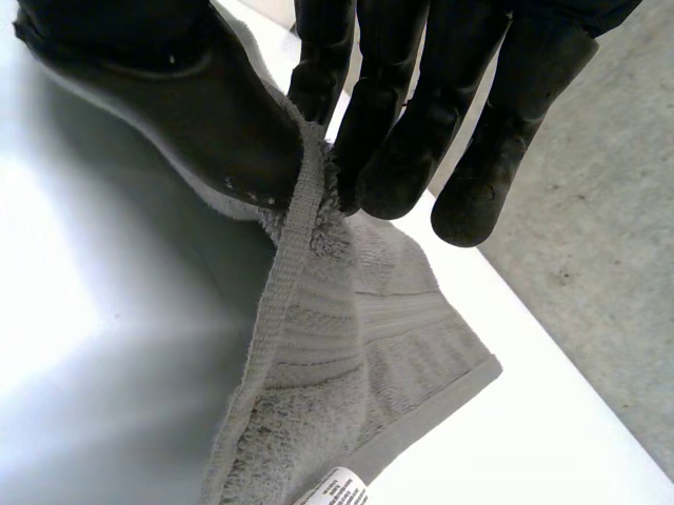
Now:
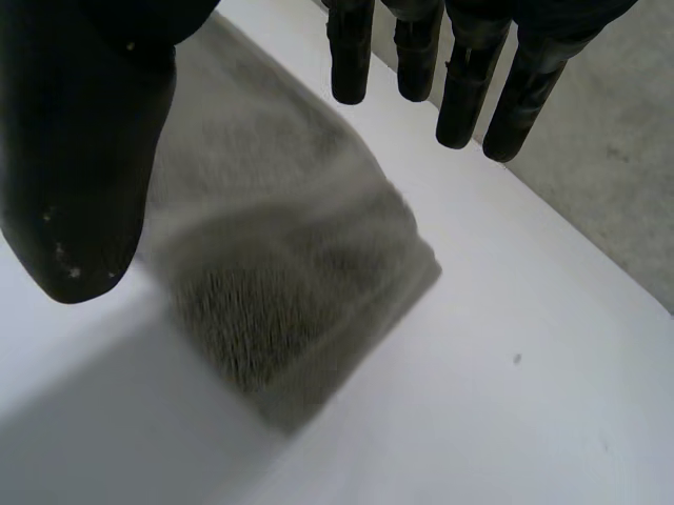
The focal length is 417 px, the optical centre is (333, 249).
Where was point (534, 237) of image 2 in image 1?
[603, 457]
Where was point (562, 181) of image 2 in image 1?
[637, 398]
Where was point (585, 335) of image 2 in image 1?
out of view
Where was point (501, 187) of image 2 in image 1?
[570, 390]
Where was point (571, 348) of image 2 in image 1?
out of view
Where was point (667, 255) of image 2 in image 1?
out of view
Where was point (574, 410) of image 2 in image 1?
out of view
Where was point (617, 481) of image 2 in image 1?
out of view
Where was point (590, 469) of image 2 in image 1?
out of view
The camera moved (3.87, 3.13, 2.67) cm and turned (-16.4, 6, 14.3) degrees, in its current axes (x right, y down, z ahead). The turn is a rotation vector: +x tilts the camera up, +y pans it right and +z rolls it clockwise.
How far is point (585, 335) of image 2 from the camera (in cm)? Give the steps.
Same point in image 1: out of view, so can't triangulate
Estimated depth ≈ 43.7 cm
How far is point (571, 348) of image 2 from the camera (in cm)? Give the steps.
Same point in image 1: out of view, so can't triangulate
Estimated depth ≈ 40.8 cm
